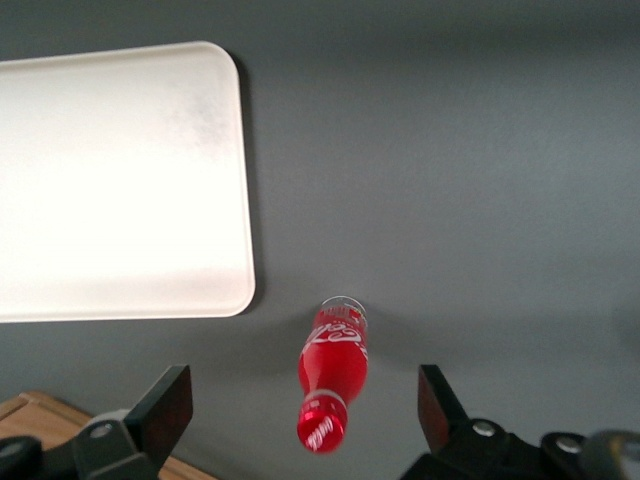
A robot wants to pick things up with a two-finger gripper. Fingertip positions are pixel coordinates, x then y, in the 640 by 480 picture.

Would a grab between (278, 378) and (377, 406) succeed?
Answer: Yes

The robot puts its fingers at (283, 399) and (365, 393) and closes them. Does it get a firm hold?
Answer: Yes

